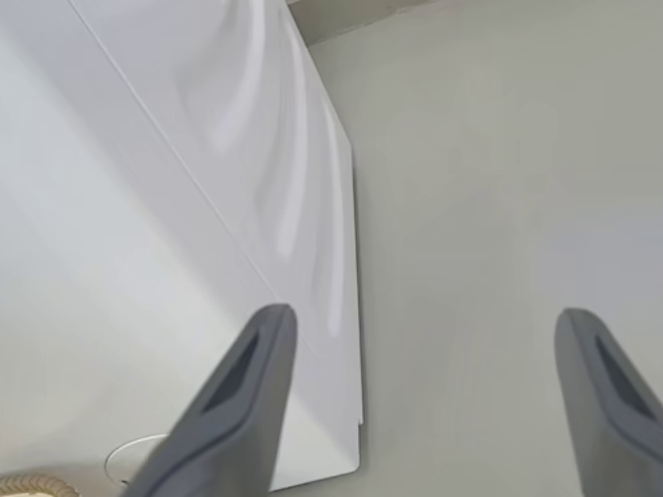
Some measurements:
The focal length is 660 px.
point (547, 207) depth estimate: 51.6 centimeters
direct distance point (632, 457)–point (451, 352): 40.2 centimeters
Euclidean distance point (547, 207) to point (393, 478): 24.1 centimeters
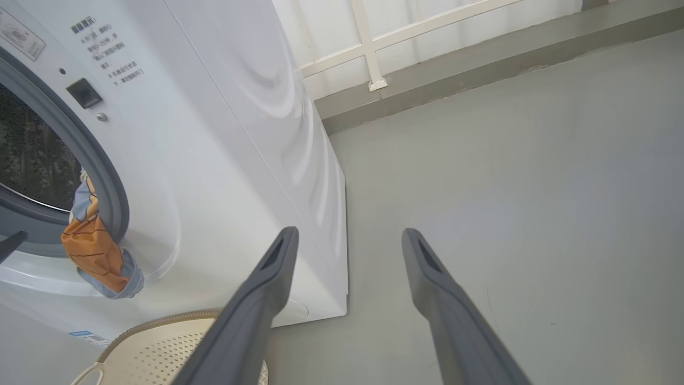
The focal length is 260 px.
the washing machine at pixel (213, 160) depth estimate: 21.8 centimeters
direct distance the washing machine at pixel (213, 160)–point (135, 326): 38.9 centimeters
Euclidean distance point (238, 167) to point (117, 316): 40.9 centimeters
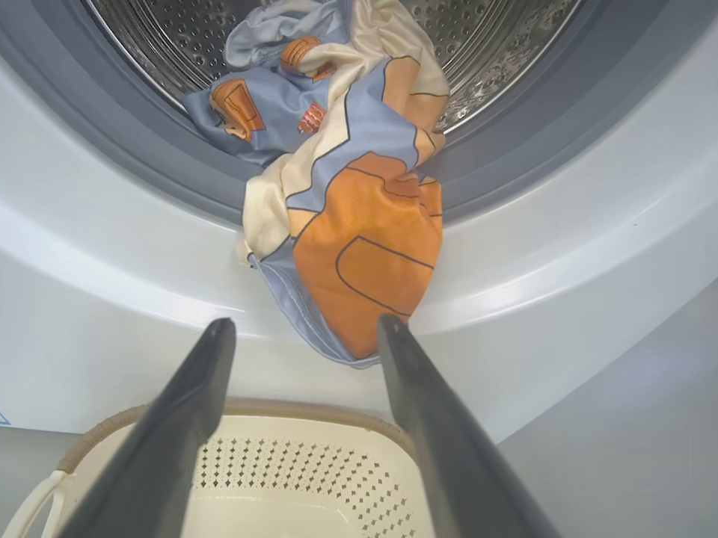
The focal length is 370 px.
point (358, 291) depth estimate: 20.3 centimeters
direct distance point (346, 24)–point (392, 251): 17.2 centimeters
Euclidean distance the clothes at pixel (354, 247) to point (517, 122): 14.1 centimeters
